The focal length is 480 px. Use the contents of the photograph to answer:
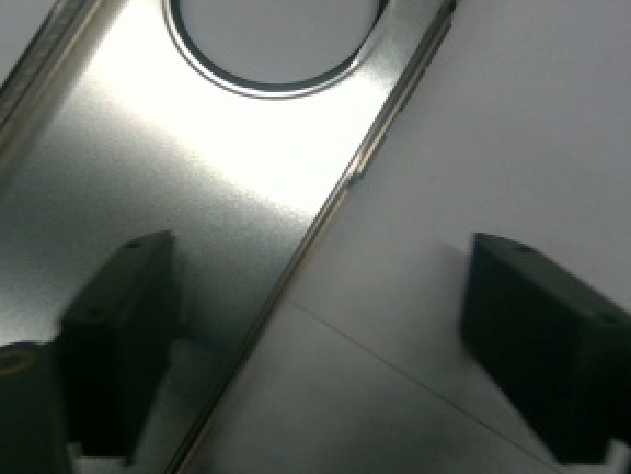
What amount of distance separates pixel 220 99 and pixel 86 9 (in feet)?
0.141

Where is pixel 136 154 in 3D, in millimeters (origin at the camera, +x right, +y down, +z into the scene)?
(-43, -20, 112)

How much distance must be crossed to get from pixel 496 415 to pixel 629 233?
0.169 feet

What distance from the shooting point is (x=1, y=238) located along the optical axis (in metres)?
0.108

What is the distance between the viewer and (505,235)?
0.369ft

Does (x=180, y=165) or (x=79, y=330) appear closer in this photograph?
(x=79, y=330)

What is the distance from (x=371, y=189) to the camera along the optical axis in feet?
0.371

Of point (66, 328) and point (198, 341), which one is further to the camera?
point (198, 341)

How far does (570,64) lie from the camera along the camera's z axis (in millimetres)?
119

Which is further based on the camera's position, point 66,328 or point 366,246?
point 366,246

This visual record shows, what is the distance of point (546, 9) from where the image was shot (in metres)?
0.121

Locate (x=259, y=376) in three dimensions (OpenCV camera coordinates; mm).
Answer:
(-13, 31, 106)

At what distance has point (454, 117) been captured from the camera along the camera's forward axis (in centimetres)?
11.6

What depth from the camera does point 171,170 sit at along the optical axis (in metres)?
0.112

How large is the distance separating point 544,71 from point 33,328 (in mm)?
135

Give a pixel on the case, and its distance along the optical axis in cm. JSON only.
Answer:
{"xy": [176, 187], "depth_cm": 11.1}

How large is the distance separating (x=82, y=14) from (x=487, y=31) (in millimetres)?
101

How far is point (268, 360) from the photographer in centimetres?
10.6
